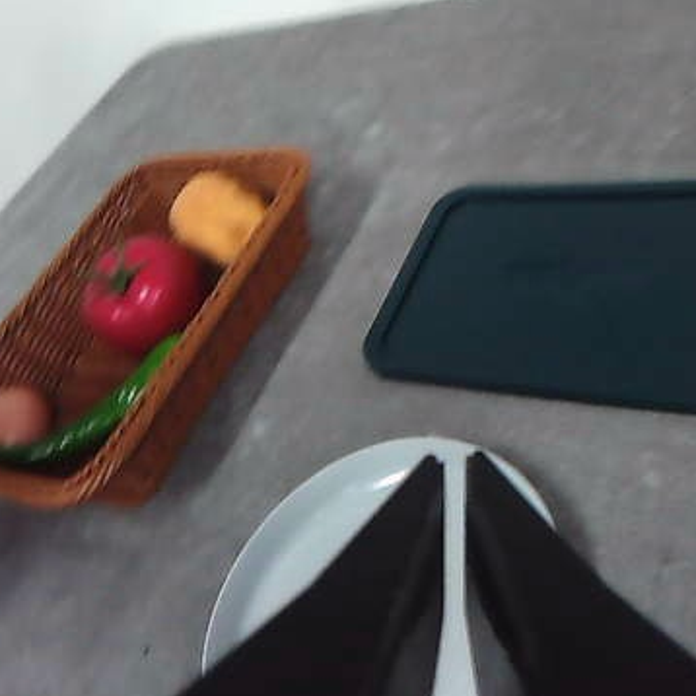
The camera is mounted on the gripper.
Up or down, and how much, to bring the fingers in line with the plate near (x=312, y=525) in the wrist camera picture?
22.9 centimetres down
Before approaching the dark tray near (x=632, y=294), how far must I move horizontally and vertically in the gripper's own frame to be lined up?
10.3 centimetres right / 12.0 centimetres down
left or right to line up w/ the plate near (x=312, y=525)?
left
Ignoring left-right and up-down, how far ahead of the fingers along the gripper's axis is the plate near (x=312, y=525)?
28.9 centimetres
